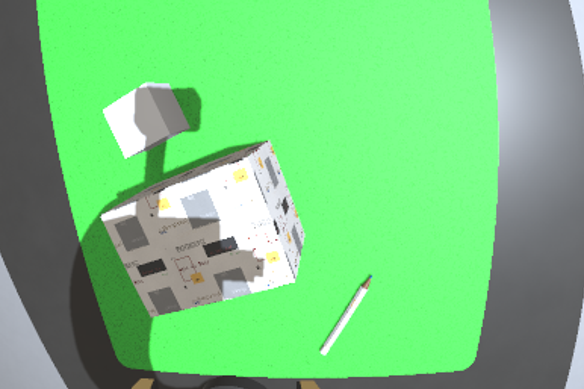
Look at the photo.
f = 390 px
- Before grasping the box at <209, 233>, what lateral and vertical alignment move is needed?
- Left 1.9 centimetres / up 0.6 centimetres
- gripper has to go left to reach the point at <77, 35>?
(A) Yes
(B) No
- A
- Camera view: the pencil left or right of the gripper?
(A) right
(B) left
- A
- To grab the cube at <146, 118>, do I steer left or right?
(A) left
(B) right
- A
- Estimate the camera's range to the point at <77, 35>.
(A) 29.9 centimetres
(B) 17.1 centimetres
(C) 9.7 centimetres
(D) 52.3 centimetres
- A
